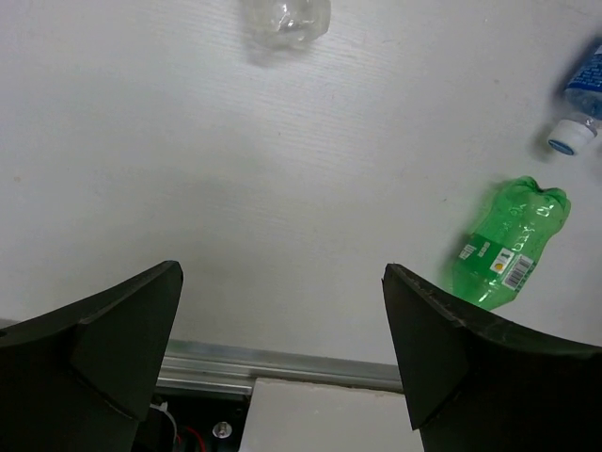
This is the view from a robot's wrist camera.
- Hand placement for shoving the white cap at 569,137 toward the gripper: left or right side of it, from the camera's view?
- Right.
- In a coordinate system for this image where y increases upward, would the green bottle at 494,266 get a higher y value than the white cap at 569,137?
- No.
